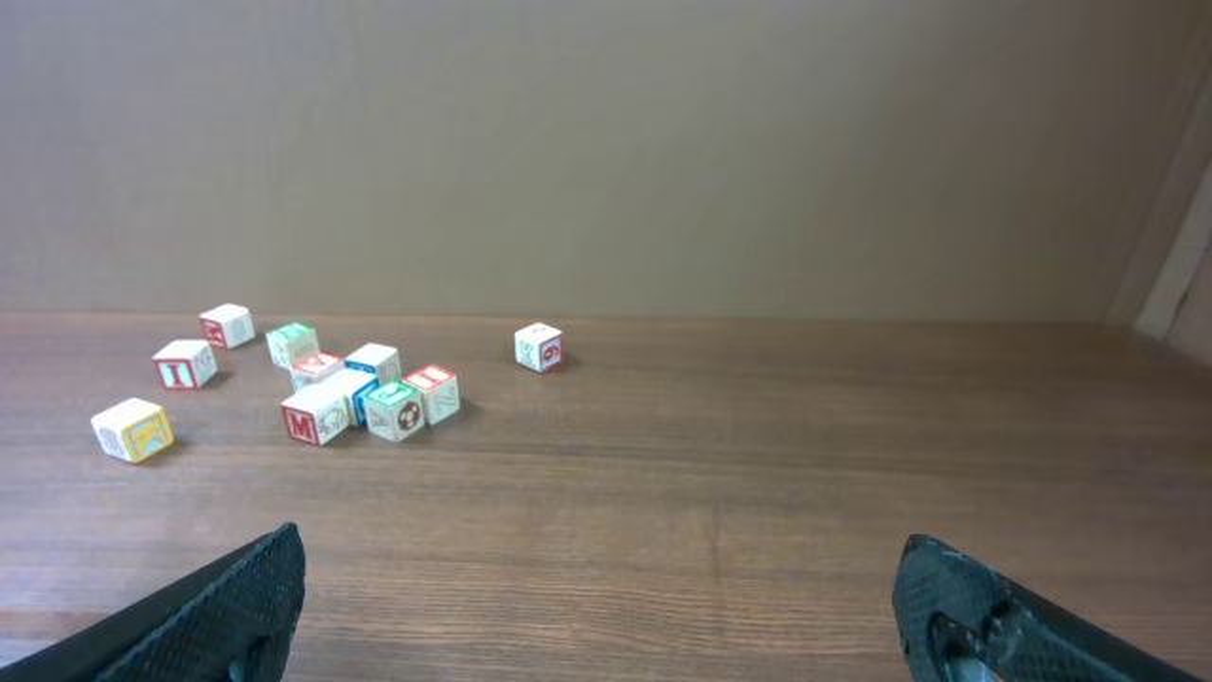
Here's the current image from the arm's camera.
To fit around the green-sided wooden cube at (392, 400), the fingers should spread 1.5 inches.
